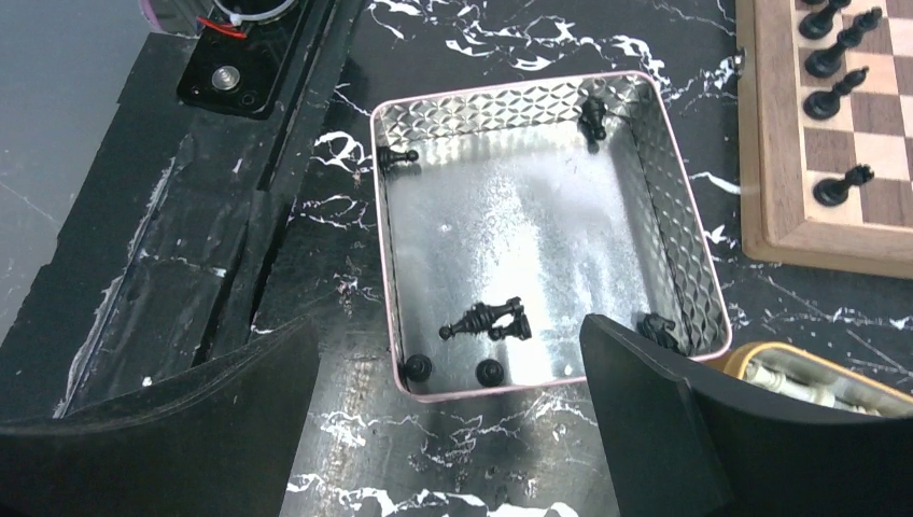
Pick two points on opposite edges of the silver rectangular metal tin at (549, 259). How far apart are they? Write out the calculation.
True size ≈ 18.0 cm
Opposite edges: (525, 82), (566, 382)
Size in pixels = √((566 - 525)² + (382 - 82)²) = 303 px
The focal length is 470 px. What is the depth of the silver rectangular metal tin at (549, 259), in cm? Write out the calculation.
Depth = focal length · true size / size in pixels = 470 · 18.0 / 303 = 27.9 cm
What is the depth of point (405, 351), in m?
0.277
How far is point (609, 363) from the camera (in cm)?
12.2
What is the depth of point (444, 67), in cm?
33.9
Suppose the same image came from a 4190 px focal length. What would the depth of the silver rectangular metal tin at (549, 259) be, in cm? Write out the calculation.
Depth = focal length · true size / size in pixels = 4190 · 18.0 / 303 = 248.9 cm
